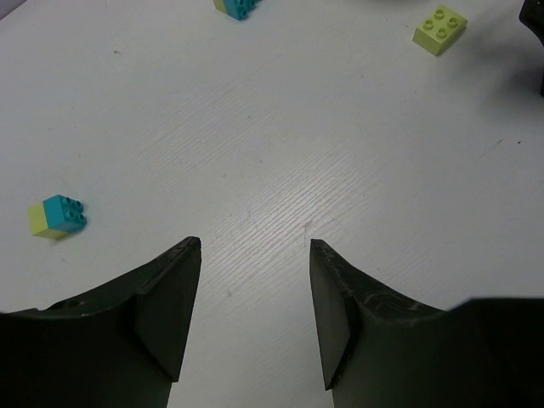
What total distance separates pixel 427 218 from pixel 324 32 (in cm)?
23.4

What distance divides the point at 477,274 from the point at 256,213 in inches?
8.33

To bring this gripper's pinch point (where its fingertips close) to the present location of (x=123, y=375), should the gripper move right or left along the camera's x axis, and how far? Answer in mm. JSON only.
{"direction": "left", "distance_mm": 26}

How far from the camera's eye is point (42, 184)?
0.390 metres

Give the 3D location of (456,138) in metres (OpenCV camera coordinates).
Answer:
(0.189, -0.067, 0.326)

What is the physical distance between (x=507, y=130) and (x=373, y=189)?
0.142 metres

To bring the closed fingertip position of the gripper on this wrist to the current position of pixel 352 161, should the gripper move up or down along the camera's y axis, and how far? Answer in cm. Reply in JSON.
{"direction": "up", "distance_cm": 6.3}

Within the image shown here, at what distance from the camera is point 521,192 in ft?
1.004

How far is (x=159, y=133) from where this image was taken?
0.381m

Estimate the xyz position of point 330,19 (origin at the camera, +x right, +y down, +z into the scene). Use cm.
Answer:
(7.4, -21.5, 38.0)

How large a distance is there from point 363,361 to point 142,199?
0.340m

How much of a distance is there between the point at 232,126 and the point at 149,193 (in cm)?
11.7

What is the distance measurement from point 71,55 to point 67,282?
0.948 ft

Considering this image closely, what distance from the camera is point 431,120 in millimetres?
335

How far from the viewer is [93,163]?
385 millimetres

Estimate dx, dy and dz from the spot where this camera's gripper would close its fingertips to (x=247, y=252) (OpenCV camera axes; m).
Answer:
(-0.013, 0.029, 0.184)

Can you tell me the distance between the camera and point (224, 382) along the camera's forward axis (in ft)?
1.015

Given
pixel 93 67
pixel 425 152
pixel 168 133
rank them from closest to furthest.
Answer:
pixel 425 152 → pixel 168 133 → pixel 93 67

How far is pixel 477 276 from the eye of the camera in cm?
29.7

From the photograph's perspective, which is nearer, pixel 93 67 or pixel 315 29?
pixel 315 29

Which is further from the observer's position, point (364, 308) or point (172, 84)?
point (172, 84)

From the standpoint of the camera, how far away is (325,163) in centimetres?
34.2

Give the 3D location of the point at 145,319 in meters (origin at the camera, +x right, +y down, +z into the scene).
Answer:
(-0.030, 0.028, 0.084)

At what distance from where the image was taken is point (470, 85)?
336 mm

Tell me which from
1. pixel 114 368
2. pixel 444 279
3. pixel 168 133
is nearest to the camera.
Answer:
pixel 114 368

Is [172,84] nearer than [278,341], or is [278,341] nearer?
[278,341]

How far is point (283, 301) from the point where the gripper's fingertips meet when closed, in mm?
185
